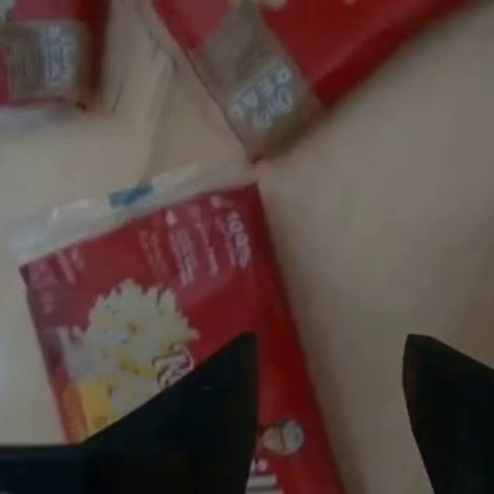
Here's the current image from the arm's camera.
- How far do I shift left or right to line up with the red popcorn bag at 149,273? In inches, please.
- 2.3 inches to the left, approximately.
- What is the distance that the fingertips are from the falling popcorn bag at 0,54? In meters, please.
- Looks like 0.175 meters.
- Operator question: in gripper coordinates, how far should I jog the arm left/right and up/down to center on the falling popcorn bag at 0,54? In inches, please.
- The gripper should go 4.8 inches to the left and 2.8 inches up.
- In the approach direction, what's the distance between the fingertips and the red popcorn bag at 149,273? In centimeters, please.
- Around 5.3 centimeters forward.
